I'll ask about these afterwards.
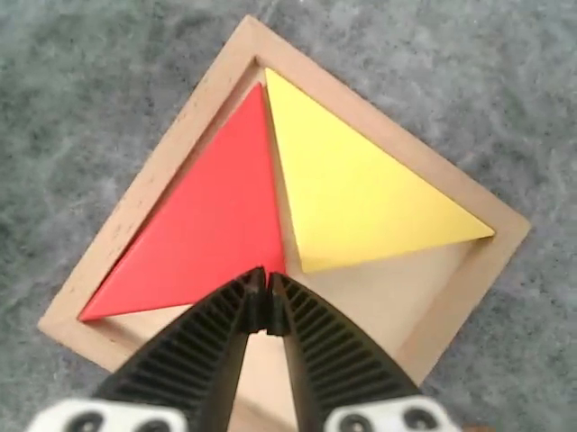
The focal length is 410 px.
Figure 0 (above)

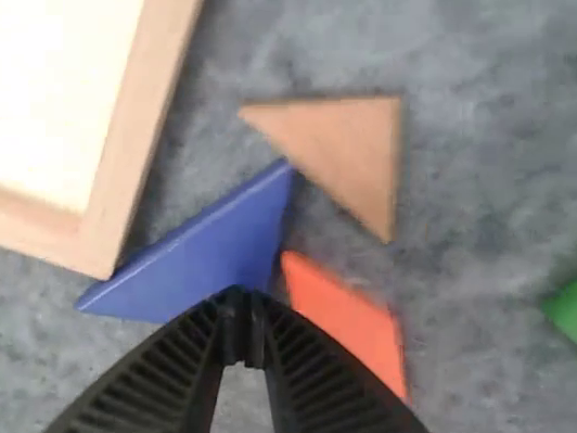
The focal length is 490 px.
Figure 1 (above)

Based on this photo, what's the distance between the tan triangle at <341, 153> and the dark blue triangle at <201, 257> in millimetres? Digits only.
42
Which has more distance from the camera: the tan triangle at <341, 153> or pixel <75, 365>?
pixel <75, 365>
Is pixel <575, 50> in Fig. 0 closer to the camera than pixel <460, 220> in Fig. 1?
no
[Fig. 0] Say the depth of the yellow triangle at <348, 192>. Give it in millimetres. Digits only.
136
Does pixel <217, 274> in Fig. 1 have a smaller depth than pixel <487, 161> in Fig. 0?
yes
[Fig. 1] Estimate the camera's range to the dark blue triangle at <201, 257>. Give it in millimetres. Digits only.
119
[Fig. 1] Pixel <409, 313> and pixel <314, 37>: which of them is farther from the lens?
pixel <409, 313>
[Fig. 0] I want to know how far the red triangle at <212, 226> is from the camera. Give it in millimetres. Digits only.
132
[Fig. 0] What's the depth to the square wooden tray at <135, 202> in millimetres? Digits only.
132
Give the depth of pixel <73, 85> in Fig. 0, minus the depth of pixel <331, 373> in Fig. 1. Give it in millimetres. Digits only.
38
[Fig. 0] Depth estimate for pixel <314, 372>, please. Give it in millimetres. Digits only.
87
